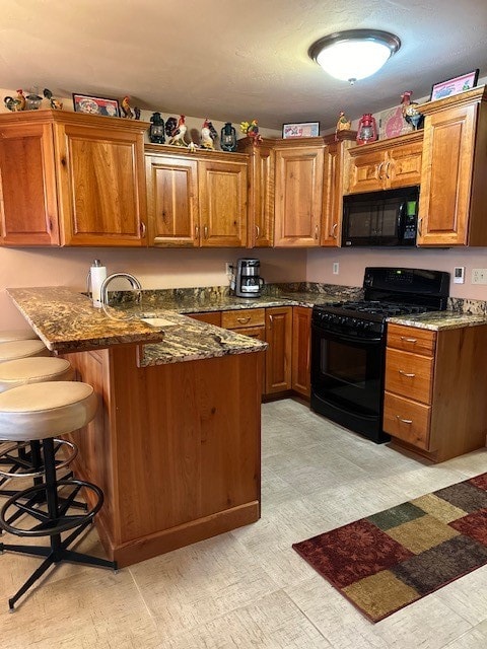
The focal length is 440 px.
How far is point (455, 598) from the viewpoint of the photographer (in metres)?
1.73

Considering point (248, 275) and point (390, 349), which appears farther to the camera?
point (248, 275)

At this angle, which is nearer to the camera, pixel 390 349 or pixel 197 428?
pixel 197 428

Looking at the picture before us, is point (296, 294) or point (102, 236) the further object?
point (296, 294)

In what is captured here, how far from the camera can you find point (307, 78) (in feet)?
9.43

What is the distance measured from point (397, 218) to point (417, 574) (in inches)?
88.9

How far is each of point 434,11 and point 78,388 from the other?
234cm

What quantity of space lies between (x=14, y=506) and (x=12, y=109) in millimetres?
2534

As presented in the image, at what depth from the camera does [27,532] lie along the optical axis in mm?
1656

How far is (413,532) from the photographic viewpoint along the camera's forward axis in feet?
6.96

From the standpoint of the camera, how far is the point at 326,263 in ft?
14.3

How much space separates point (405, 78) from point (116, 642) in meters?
3.40

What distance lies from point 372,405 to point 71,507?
2.02m

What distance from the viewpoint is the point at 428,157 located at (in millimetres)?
2873

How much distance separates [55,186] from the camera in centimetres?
299

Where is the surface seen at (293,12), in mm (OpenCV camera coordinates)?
(235, -1462, 2072)

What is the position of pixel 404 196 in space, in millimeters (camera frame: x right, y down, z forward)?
(1127, -899, 3098)

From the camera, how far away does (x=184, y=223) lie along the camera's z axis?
140 inches

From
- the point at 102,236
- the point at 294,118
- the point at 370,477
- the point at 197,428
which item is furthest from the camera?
the point at 294,118

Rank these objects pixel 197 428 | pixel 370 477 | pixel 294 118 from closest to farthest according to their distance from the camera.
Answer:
pixel 197 428, pixel 370 477, pixel 294 118

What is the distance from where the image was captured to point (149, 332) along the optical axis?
1.67 metres

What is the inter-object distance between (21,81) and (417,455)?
365cm

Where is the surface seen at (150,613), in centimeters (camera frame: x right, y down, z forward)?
(-35, 108, 165)
